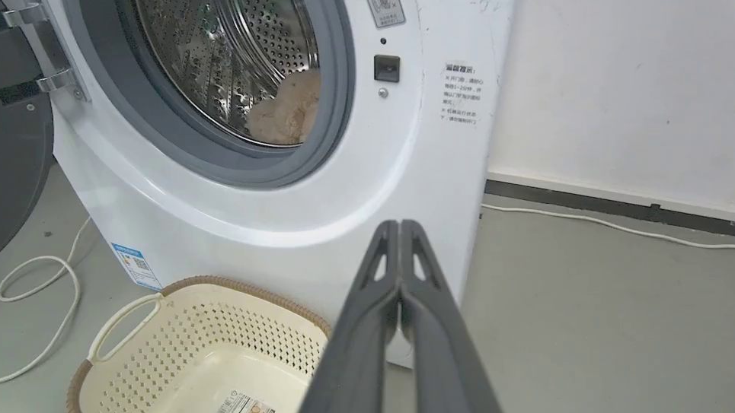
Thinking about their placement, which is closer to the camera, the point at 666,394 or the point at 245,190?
the point at 245,190

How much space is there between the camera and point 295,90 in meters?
0.638

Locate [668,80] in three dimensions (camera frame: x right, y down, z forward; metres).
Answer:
(0.572, -0.242, 0.666)

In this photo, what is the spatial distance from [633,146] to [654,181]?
0.103 metres

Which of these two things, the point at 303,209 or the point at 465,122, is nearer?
the point at 465,122

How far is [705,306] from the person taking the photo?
655 millimetres

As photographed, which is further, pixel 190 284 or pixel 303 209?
pixel 190 284

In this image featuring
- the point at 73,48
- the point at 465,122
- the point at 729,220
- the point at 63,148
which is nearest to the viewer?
the point at 465,122

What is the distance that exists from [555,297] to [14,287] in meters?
1.098

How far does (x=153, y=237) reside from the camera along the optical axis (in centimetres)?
59.8

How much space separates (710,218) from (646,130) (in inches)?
10.59

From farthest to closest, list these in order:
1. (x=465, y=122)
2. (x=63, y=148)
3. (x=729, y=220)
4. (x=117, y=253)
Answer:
(x=729, y=220)
(x=117, y=253)
(x=63, y=148)
(x=465, y=122)

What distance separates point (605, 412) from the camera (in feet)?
1.742

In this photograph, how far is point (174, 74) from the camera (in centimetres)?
53.0

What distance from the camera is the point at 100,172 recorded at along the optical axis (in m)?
0.538

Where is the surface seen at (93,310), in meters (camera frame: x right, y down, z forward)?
(-0.528, 0.201, 0.732)

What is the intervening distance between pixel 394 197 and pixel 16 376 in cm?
73.2

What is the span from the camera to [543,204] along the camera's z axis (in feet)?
2.977

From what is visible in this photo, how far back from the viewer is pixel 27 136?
0.446m

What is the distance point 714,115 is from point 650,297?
376 millimetres

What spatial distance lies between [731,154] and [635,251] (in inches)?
10.51

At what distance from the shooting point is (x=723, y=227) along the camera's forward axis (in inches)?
30.29

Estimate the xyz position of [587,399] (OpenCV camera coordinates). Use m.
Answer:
(0.339, 0.300, 0.548)
